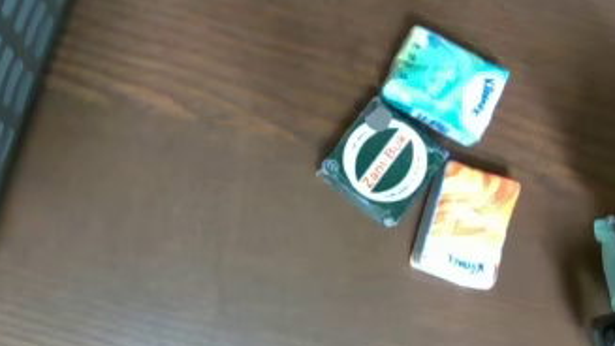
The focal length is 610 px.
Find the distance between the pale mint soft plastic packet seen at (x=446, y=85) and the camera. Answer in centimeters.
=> I'd estimate 40.1 centimeters.
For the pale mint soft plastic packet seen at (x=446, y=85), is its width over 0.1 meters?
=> No.
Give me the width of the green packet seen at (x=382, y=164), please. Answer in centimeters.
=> I'd say 6.2 centimeters.
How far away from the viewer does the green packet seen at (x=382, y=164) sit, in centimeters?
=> Its depth is about 40.0 centimeters.
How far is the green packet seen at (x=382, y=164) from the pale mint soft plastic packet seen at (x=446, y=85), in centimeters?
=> Around 6.7 centimeters.
